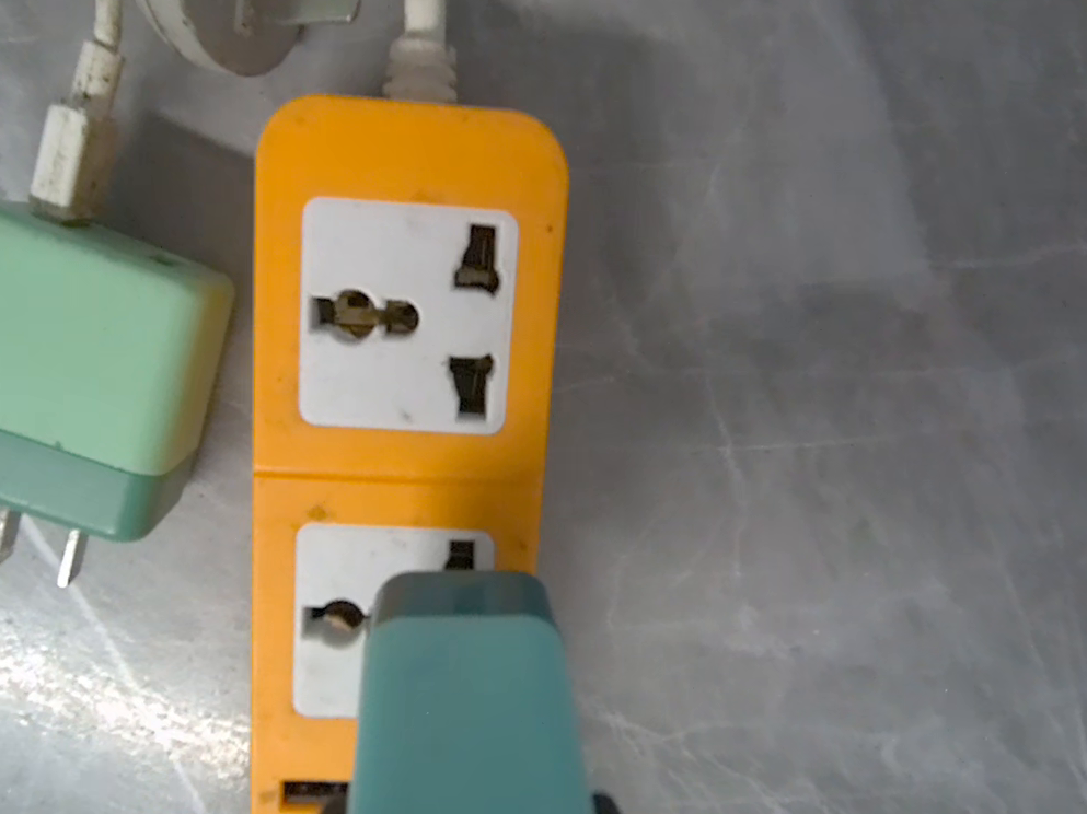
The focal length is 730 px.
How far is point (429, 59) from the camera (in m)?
0.13
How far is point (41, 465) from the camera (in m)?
0.13
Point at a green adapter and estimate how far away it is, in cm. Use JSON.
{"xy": [81, 322], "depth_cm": 12.2}
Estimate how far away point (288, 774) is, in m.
0.13
